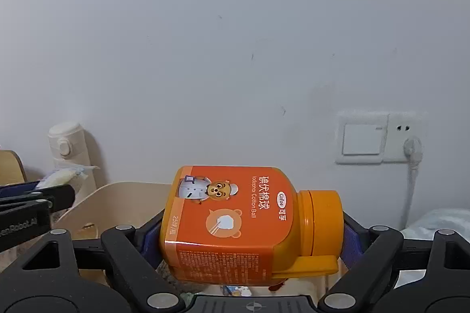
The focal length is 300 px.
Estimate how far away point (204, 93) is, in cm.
45.2
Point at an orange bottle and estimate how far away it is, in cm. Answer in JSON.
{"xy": [233, 226], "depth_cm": 10.8}
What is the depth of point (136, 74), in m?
0.438
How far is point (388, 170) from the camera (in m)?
0.505
